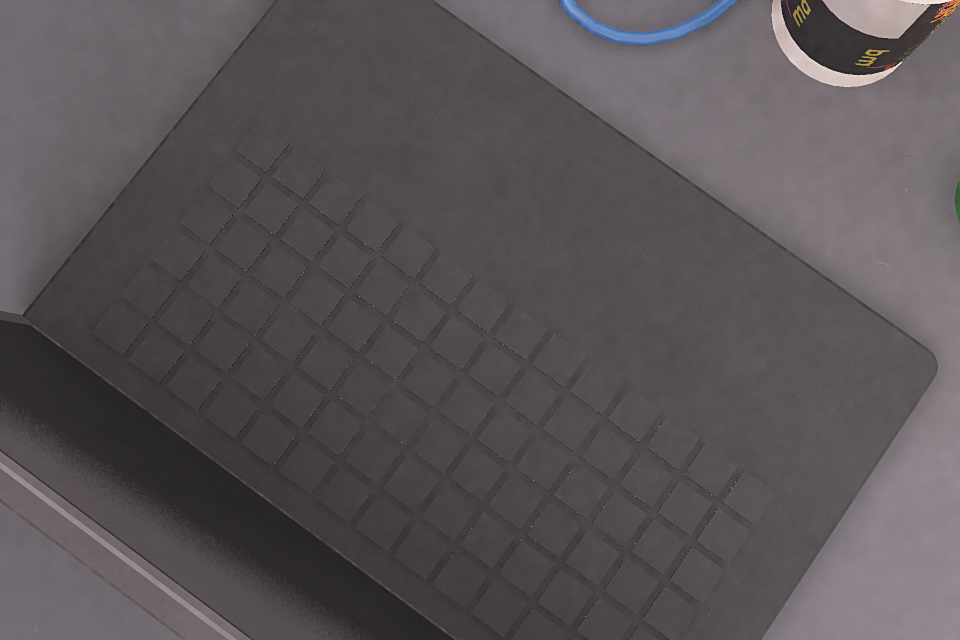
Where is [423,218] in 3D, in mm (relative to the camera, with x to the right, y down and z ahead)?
(-24, -42, 534)

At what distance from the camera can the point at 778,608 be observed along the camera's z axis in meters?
0.514

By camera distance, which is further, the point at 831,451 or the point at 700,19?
the point at 700,19

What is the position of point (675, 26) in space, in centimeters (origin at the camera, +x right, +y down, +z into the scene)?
(8.5, -12.8, 55.9)

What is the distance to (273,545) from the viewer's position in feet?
1.440

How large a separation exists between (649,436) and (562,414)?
37 millimetres

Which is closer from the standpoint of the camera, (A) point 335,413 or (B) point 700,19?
(A) point 335,413

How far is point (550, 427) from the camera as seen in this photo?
1.709 feet

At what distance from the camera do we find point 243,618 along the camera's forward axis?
1.103ft

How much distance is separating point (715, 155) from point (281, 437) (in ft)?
0.724

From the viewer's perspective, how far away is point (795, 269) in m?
0.537

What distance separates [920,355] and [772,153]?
4.18 inches

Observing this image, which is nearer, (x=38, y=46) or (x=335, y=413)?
(x=335, y=413)

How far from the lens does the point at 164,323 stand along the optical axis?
521 millimetres

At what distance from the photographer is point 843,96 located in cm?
56.2

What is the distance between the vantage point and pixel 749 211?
0.552 meters

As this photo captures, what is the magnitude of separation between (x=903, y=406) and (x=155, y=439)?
0.300 m
